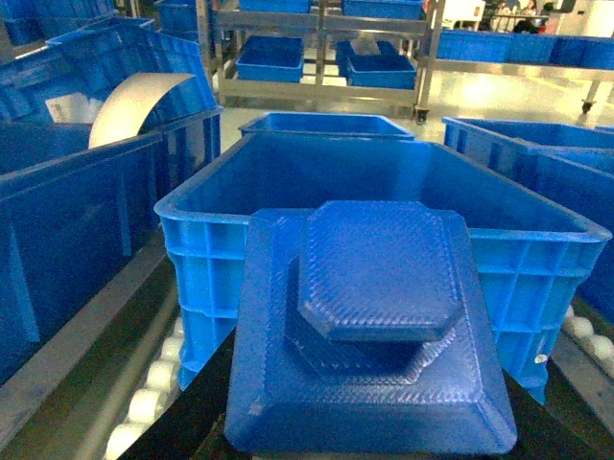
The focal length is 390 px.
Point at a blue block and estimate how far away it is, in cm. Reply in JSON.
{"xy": [308, 393], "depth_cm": 5.8}
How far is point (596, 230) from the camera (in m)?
0.269
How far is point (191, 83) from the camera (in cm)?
84.0
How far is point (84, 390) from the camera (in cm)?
33.2
